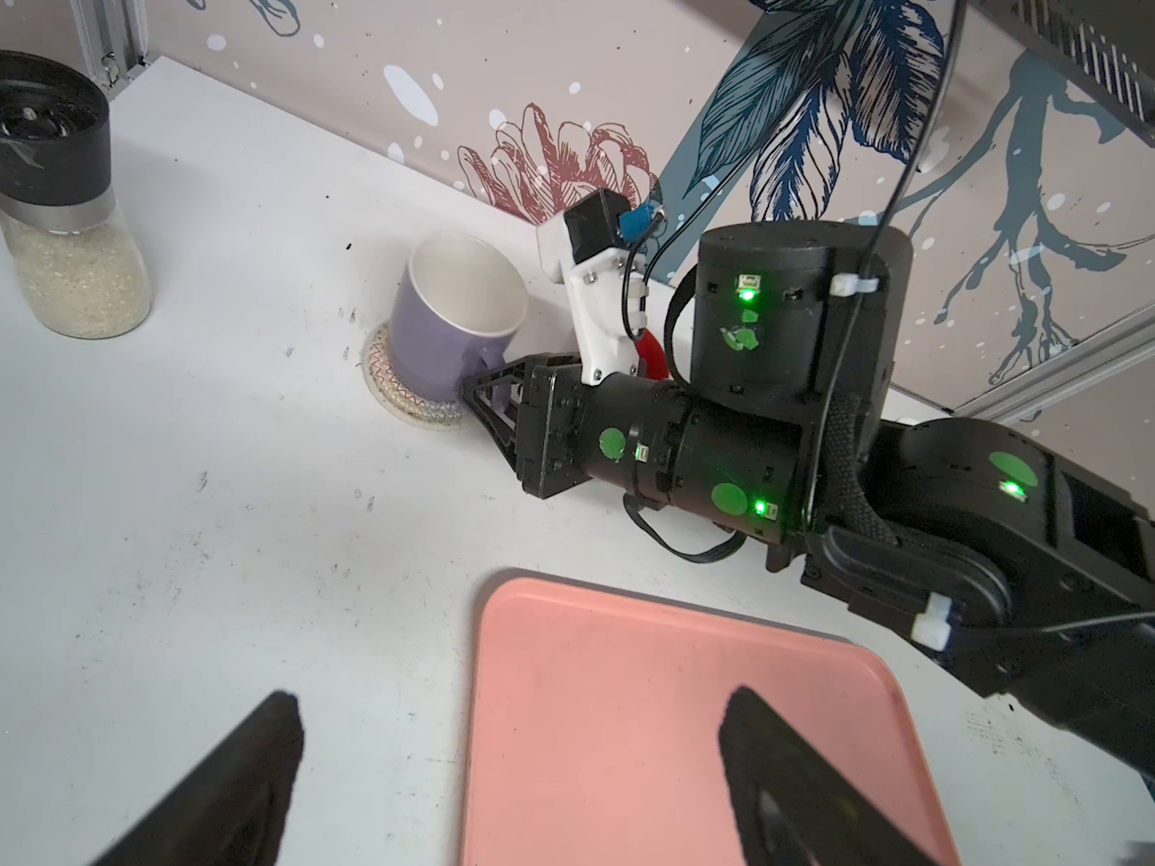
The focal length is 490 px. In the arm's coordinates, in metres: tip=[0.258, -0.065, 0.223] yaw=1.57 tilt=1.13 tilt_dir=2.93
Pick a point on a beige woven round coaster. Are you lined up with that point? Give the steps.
Beige woven round coaster: at (409, 400)
Spot straight below the gripper: (343, 766)
Offset right in the picture ~ 0.006 m
Offset up in the picture ~ 0.218 m
Picture right, in the arm's axes = (cos(yaw), sin(yaw)) = (cos(1.57), sin(1.57)) = (0.001, 1.000)
Picture up, in the arm's axes = (-sin(yaw), cos(yaw)) = (-1.000, 0.001)
Move = offset right * picture right + offset up * picture up = 0.006 * (0.001, 1.000) + 0.218 * (-1.000, 0.001) = (-0.218, 0.006) m
Target = tip + move = (0.258, -0.065) + (-0.218, 0.006) = (0.040, -0.059) m
Length of the move = sqrt((-0.218)**2 + 0.006**2) = 0.218 m
Lined up (within 0.02 m)? 0.218 >= 0.02, so no
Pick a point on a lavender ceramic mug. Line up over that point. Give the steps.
Lavender ceramic mug: at (454, 326)
Spot straight below the gripper: (343, 766)
Offset right in the picture ~ 0.014 m
Offset up in the picture ~ 0.214 m
Picture right, in the arm's axes = (cos(yaw), sin(yaw)) = (cos(1.57), sin(1.57)) = (0.001, 1.000)
Picture up, in the arm's axes = (-sin(yaw), cos(yaw)) = (-1.000, 0.001)
Move = offset right * picture right + offset up * picture up = 0.014 * (0.001, 1.000) + 0.214 * (-1.000, 0.001) = (-0.214, 0.014) m
Target = tip + move = (0.258, -0.065) + (-0.214, 0.014) = (0.044, -0.051) m
Length of the move = sqrt((-0.214)**2 + 0.014**2) = 0.214 m
Lined up before the move (within 0.02 m)? 0.214 >= 0.02, so no
